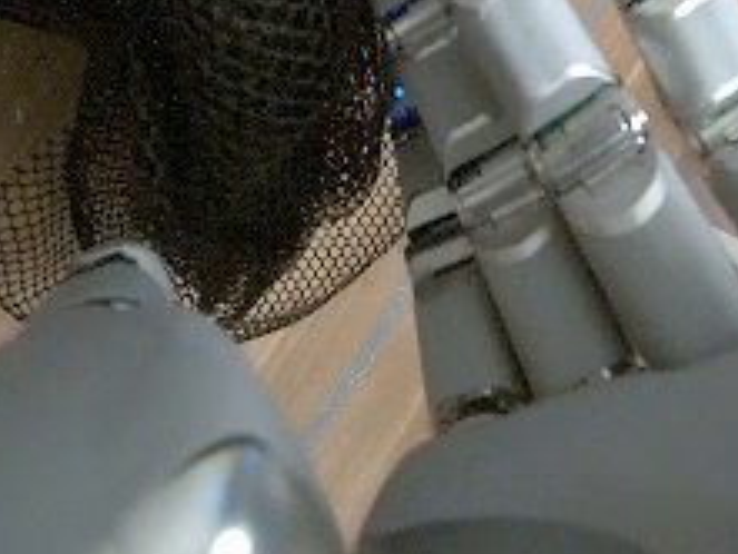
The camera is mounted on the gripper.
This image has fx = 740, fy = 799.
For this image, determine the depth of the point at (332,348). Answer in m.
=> Its depth is about 0.403 metres.
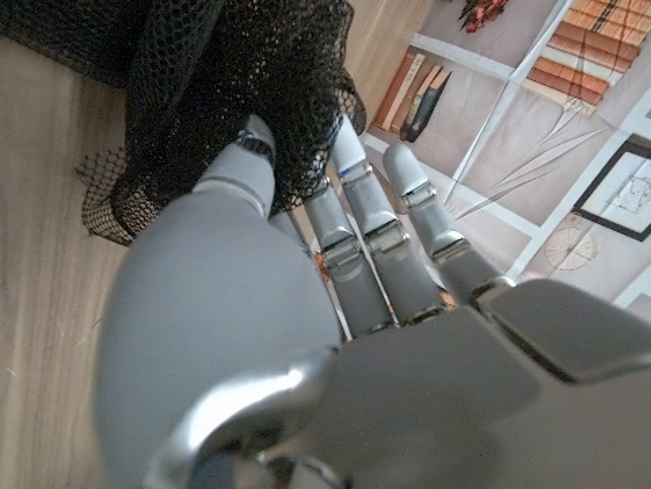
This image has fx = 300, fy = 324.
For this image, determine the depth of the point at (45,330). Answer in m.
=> Its depth is about 0.241 metres.
